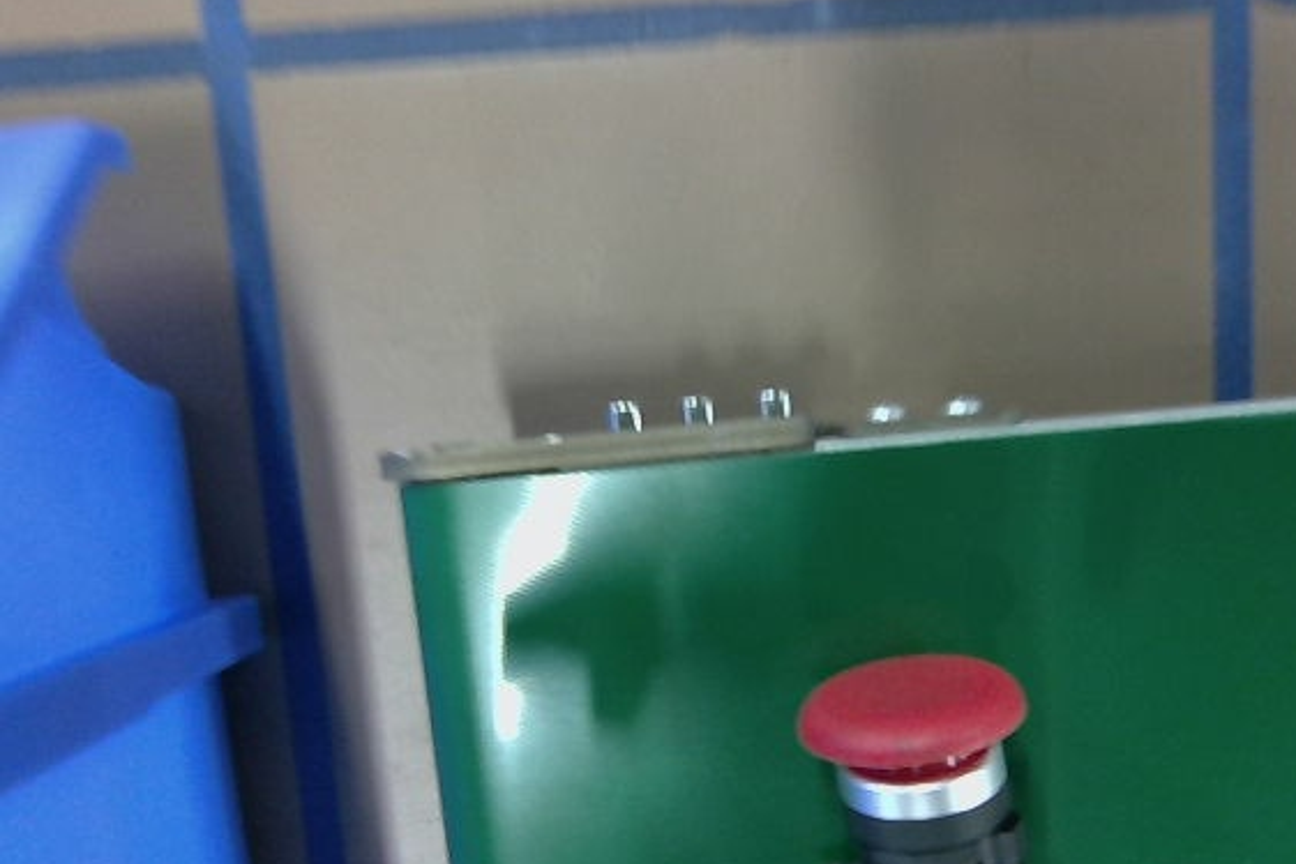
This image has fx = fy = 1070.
1. What does the red button at (x=925, y=713) measure lengthwise (millimeters)?
~43mm.
2. Edge to edge, how wide is the red button at (x=925, y=713) (millimeters)?
~21mm.
